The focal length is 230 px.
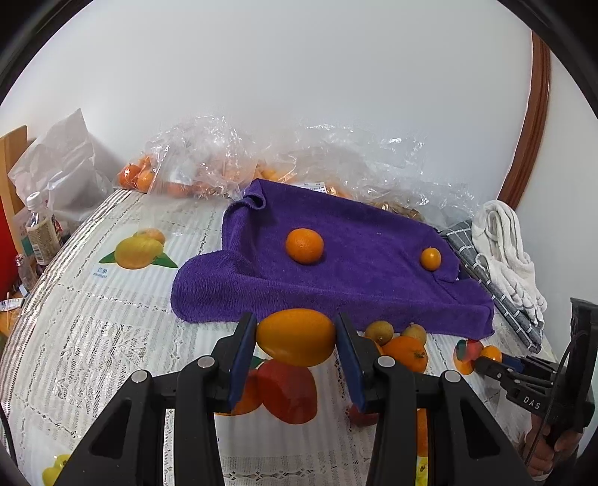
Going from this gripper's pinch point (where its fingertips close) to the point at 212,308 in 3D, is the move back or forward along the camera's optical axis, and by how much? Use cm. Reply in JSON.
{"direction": "forward", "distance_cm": 3.2}

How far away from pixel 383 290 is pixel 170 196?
305mm

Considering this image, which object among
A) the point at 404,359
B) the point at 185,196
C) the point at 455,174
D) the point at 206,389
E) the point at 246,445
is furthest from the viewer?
the point at 455,174

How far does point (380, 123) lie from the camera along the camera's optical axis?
381 mm

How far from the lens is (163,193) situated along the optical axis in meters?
0.28

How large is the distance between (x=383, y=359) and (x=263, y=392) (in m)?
0.10

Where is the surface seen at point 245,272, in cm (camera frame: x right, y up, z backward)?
(-3.9, -1.0, -17.4)

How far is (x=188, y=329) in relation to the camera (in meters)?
0.15

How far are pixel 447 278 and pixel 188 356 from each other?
0.34m

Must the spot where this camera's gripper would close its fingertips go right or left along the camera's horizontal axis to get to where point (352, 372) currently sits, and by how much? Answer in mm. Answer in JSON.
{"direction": "right", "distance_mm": 22}

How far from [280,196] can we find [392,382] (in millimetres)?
294

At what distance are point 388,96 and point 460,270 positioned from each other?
0.35 m

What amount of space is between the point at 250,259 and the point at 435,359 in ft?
0.70

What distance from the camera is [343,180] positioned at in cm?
37.1

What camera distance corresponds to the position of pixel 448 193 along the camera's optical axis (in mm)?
356

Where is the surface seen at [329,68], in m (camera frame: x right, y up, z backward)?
(0.061, 0.349, -0.309)

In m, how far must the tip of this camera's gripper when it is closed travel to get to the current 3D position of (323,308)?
0.05

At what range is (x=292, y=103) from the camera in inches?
13.80

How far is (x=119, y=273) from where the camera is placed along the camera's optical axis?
0.556 feet

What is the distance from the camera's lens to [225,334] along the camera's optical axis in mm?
162

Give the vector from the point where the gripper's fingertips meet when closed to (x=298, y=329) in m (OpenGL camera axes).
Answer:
(0.002, 0.001, 0.024)

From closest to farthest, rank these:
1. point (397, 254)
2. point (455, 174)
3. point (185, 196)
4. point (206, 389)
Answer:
point (206, 389) < point (185, 196) < point (397, 254) < point (455, 174)

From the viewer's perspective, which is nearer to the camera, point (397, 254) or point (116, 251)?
point (116, 251)

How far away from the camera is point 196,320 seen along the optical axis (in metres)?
0.16

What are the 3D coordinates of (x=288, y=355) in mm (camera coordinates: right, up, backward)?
(-3, -46, -104)

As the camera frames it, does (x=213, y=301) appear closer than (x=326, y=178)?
Yes

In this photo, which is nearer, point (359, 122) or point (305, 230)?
point (305, 230)
